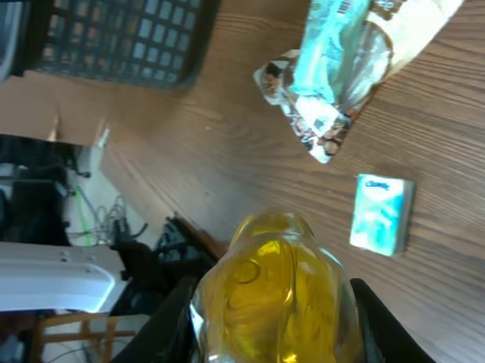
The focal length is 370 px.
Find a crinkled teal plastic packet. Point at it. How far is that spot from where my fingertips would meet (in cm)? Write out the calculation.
Where the fingertips would meet: pixel (284, 298), depth ≈ 9.5 cm
Crinkled teal plastic packet: pixel (338, 10), depth ≈ 38.3 cm
Ahead = object depth - fingertip depth = 38.3 - 9.5 = 28.8 cm
Right of the fingertips ≈ 5.5 cm
Down from the fingertips ≈ -19.1 cm
Straight-line distance = sqrt(ahead^2 + right^2 + down^2) = sqrt(28.8^2 + 5.5^2 + (-19.1)^2) = 35.0 cm
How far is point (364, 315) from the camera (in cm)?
7.3
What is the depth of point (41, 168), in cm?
351.8
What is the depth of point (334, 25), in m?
0.382
